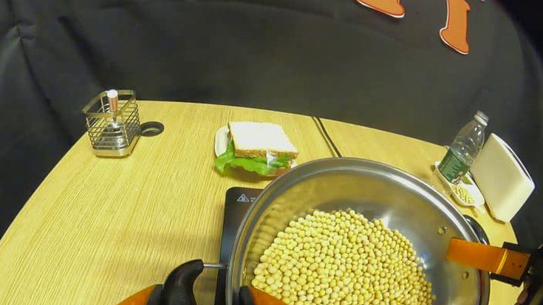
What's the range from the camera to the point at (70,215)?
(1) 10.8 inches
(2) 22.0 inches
(1)

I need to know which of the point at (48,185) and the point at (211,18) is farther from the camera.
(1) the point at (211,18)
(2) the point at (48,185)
(1)

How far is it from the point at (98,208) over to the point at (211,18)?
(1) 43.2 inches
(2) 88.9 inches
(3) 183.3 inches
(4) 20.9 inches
(4)

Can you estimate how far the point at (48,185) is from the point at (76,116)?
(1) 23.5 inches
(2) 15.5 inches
(2)

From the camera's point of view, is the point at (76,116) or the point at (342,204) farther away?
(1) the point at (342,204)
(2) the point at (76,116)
(2)

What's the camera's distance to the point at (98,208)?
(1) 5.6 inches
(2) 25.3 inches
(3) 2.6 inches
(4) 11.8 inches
(4)

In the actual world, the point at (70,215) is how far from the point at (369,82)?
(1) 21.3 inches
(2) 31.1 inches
(2)

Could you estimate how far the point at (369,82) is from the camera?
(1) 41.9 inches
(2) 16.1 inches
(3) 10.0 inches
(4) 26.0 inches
(4)

